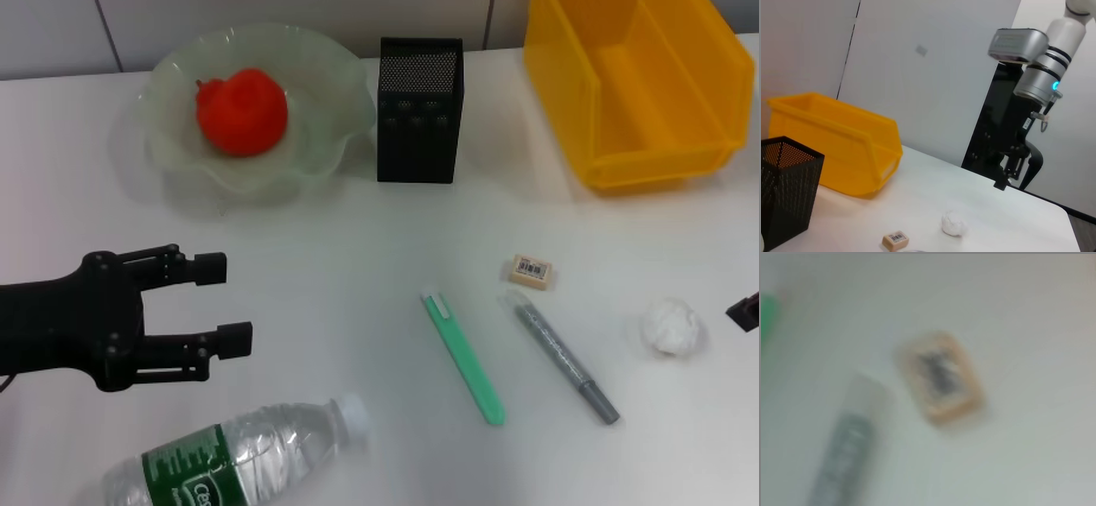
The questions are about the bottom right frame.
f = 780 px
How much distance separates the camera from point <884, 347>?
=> Depth: 32.2 centimeters.
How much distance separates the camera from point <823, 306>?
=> Depth: 33.1 centimeters.
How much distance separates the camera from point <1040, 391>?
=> Depth: 31.4 centimeters.
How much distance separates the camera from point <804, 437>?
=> Depth: 31.0 centimeters.
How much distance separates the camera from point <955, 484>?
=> Depth: 30.1 centimeters.
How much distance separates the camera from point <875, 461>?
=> Depth: 30.6 centimeters.
